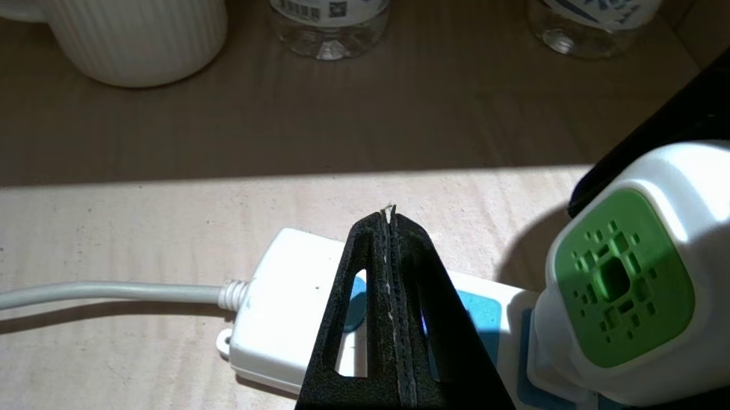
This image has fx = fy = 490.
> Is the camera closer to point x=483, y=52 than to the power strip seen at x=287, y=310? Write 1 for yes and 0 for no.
0
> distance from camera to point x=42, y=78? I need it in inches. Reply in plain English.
From where the picture was taken, point x=42, y=78 is about 10.3 in away.
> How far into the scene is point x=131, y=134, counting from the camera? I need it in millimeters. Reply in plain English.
The estimated depth of point x=131, y=134 from the camera is 240 mm.
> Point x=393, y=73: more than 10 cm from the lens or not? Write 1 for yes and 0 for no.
1
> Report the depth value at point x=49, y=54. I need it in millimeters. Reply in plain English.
In camera coordinates, point x=49, y=54 has a depth of 273 mm.
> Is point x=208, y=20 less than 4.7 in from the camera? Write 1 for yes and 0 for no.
0
